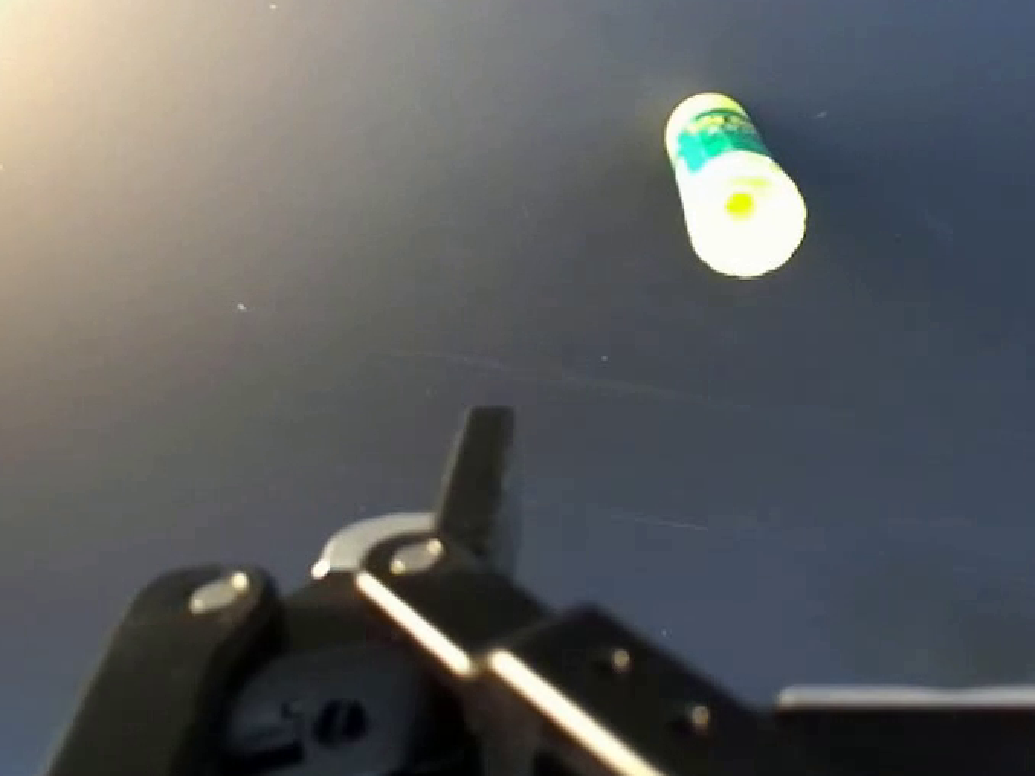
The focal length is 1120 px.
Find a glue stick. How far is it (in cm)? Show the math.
Position in the image: (742, 202)
Edges: (682, 197), (782, 171)
Size in pixels = √((782 − 682)² + (197 − 171)²) = 103 px
True size ≈ 2.8 cm
Depth = focal length × true size ÷ size in pixels = 1120 × 2.8 ÷ 103 = 30.4 cm
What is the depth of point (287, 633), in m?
0.111
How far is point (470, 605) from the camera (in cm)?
10.7
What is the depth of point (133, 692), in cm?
9.4
